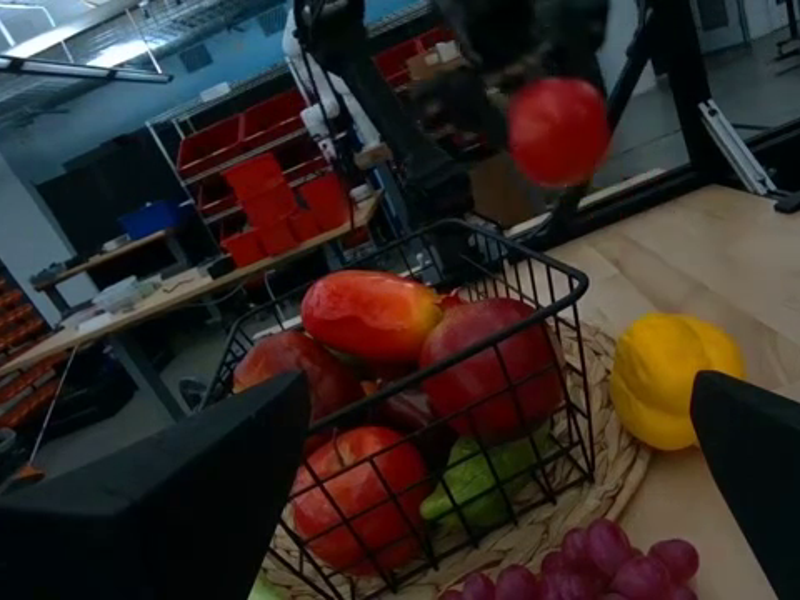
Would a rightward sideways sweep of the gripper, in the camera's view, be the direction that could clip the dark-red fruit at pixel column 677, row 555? yes
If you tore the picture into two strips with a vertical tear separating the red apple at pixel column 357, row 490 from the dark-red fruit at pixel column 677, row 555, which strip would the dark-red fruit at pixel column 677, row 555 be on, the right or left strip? right
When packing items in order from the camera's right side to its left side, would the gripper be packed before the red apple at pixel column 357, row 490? yes
